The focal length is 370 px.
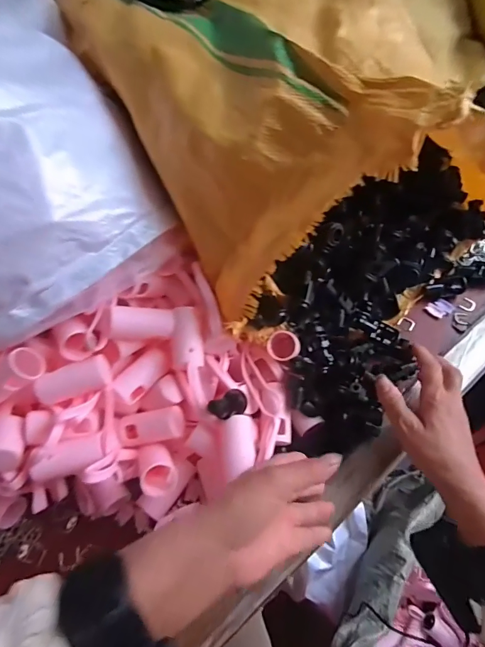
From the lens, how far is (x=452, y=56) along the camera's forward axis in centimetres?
59.6

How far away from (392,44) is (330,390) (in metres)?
0.352

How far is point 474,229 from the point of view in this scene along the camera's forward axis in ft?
1.753

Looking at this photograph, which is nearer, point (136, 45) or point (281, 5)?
point (136, 45)

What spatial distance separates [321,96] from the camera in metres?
0.287

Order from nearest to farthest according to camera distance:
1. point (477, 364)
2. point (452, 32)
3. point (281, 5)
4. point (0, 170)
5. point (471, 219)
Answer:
point (0, 170), point (281, 5), point (477, 364), point (471, 219), point (452, 32)

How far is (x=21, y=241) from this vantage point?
304mm

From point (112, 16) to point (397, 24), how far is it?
28.7cm

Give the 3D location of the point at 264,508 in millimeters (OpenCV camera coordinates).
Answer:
(14, 120, 239)

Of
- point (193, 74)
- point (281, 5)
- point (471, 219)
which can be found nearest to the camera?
point (193, 74)

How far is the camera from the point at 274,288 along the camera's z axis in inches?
16.11

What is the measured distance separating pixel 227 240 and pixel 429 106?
187 mm

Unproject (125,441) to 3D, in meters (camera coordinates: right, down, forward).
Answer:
(-0.120, 0.121, 0.380)

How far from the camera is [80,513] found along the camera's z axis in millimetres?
385

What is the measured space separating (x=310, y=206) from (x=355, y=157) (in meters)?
0.046

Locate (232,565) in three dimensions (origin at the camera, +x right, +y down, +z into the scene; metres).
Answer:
(-0.006, 0.147, 0.225)

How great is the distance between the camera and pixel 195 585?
215 millimetres

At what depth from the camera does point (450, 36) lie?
0.606 m

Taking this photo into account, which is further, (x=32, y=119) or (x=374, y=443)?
(x=374, y=443)

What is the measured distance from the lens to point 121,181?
360mm

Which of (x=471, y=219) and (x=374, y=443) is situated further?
(x=471, y=219)

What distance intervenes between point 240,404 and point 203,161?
0.747 ft

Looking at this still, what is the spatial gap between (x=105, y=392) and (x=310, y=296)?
0.230m
